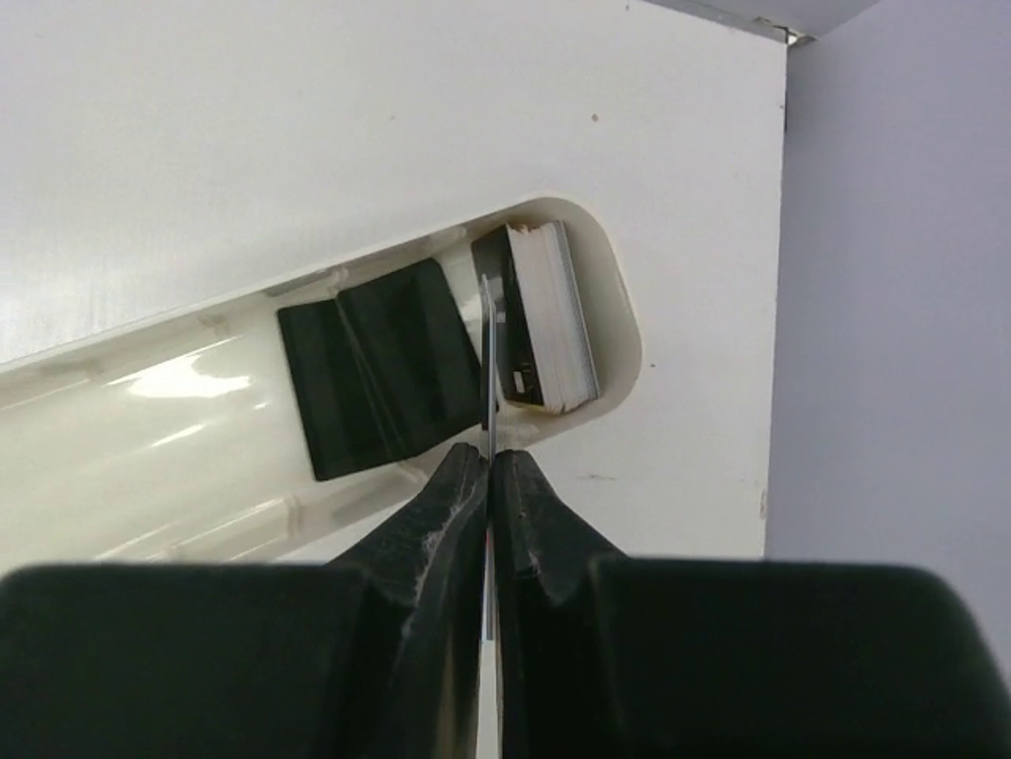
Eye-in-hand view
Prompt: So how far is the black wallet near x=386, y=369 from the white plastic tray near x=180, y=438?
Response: 10.2 cm

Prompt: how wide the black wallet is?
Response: 8.8 cm

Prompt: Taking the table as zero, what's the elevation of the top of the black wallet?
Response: 3.0 cm

